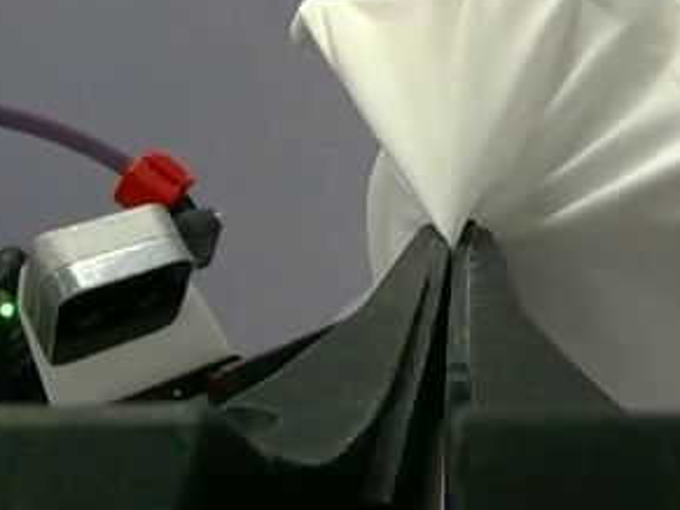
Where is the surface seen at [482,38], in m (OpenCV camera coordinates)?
(0.025, -0.039, 0.160)

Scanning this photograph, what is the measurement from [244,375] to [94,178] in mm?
531

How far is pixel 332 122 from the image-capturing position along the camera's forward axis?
849mm

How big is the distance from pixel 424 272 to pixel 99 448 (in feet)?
0.280

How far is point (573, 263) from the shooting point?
0.508 ft

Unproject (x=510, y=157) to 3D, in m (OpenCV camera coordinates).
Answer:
(0.028, -0.016, 0.149)

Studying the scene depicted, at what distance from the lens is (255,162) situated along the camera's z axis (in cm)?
83.8

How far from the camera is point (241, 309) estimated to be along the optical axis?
0.889 meters

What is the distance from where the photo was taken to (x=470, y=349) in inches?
3.64

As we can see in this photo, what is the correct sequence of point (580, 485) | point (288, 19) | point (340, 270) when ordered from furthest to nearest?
point (340, 270) > point (288, 19) > point (580, 485)

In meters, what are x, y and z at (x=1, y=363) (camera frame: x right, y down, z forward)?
(-0.116, 0.036, 0.349)

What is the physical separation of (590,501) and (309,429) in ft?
0.143

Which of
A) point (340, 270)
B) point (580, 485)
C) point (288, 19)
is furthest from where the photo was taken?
point (340, 270)

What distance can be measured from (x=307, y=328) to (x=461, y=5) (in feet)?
2.496

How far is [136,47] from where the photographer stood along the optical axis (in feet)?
2.518

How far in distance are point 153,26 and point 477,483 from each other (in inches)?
30.43

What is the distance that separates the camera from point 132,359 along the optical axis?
0.307 meters

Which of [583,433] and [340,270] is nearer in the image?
[583,433]

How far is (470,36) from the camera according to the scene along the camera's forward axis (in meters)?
0.161

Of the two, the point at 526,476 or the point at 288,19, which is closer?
the point at 526,476

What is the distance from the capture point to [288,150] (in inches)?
33.20

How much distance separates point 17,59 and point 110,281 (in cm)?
53.0

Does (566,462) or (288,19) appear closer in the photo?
(566,462)
